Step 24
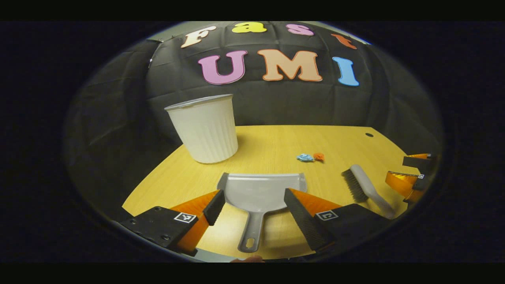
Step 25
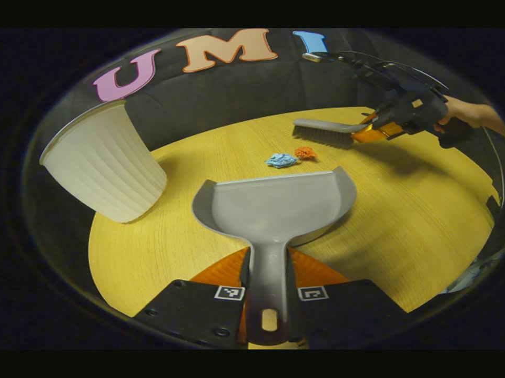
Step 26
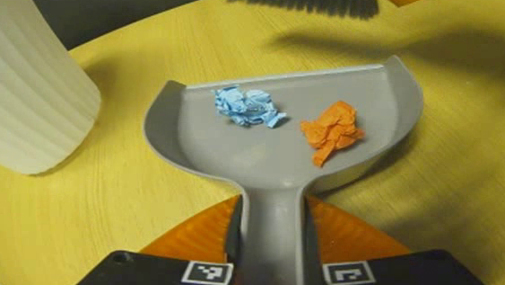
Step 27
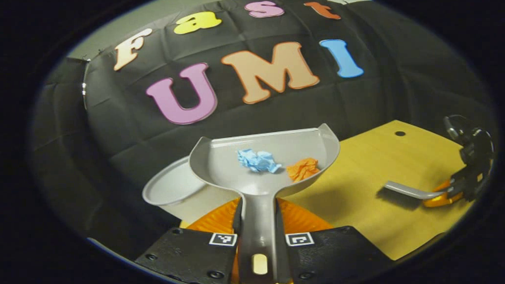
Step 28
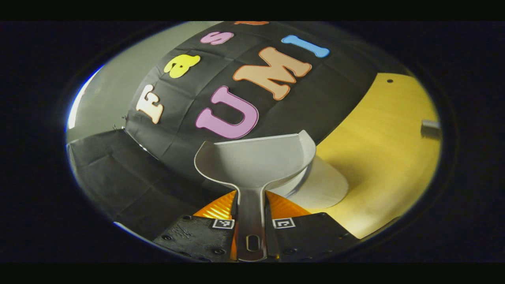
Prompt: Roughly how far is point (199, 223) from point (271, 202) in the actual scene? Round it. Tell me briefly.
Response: Best guess: 6 cm.

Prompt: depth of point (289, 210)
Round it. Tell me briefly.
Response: I'd say 9 cm.

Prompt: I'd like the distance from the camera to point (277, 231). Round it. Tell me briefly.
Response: It's 6 cm away.

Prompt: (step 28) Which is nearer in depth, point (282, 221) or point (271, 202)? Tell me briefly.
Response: Point (282, 221), I think.

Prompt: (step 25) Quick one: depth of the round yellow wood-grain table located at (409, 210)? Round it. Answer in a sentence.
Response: The round yellow wood-grain table located at (409, 210) sits about 14 cm away.

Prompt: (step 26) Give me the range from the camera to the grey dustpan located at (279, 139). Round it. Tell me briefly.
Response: 19 cm from the camera.

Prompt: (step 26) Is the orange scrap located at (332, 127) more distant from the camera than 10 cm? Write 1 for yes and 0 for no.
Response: 1

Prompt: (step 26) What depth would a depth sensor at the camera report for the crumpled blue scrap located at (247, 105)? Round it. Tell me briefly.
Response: Maybe 20 cm.

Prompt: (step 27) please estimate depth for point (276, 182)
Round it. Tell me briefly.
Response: Its depth is about 16 cm.

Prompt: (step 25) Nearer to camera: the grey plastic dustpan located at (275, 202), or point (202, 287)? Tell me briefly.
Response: Point (202, 287) is closest.

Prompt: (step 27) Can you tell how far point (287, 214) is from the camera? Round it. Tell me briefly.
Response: Close to 10 cm.

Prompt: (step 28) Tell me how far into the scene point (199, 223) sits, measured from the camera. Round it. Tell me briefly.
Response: Somewhere near 6 cm.

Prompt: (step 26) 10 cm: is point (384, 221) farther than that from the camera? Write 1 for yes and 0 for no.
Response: 1

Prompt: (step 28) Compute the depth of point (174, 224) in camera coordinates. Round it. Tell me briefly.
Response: That's 5 cm.

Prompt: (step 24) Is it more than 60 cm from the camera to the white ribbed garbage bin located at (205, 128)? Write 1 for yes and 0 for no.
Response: 0

